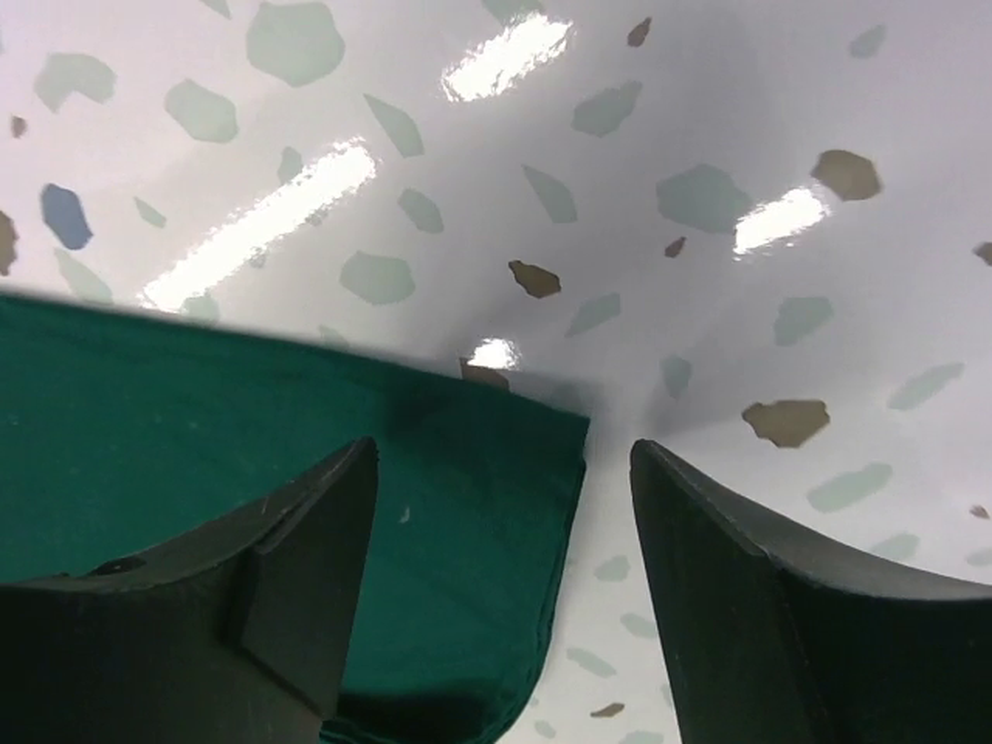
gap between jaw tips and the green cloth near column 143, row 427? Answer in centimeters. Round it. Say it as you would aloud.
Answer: eleven centimetres
